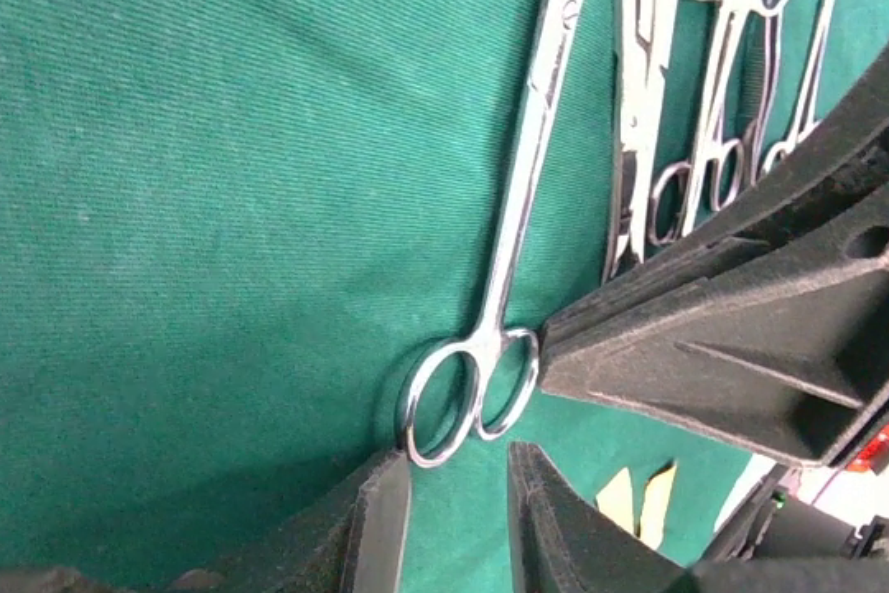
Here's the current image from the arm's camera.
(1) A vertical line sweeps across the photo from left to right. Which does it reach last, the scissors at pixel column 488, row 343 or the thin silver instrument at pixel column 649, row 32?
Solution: The thin silver instrument.
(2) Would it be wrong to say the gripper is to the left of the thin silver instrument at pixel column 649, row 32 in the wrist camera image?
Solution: No.
